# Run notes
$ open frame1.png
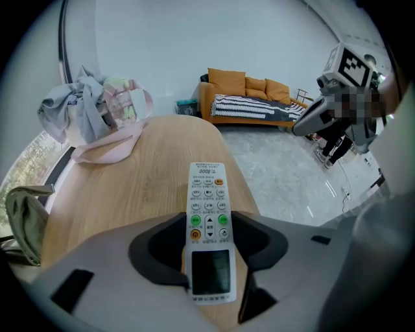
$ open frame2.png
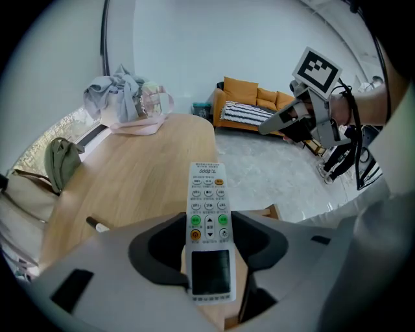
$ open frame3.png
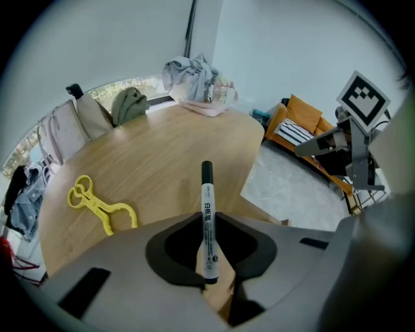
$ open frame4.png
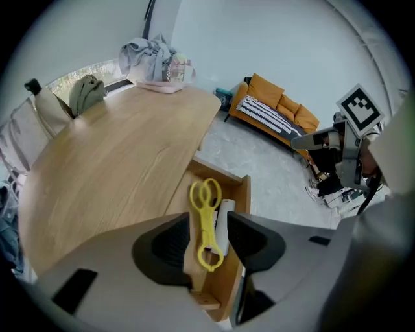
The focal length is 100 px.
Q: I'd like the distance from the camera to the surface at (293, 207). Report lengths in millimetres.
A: 740
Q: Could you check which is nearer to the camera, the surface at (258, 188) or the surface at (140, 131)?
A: surface at (140, 131)
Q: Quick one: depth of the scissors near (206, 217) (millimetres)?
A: 238
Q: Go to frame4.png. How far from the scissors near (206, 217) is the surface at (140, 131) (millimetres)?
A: 278
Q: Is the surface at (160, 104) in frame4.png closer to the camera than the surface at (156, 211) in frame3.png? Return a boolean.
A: false
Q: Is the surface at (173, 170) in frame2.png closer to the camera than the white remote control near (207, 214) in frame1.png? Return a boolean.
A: false
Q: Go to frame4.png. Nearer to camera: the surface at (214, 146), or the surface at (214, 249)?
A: surface at (214, 249)
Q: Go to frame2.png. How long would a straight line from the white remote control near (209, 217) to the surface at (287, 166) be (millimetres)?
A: 1261
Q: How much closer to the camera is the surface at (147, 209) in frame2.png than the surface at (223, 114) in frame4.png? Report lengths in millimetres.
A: 1251
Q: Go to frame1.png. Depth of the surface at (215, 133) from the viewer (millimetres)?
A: 261
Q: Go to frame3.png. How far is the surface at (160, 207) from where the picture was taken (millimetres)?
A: 147
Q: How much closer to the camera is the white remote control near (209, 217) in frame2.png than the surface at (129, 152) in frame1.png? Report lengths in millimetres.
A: 107
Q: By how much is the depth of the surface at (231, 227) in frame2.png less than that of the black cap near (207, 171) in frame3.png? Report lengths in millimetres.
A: 46
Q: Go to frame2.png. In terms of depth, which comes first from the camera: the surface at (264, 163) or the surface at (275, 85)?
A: surface at (264, 163)
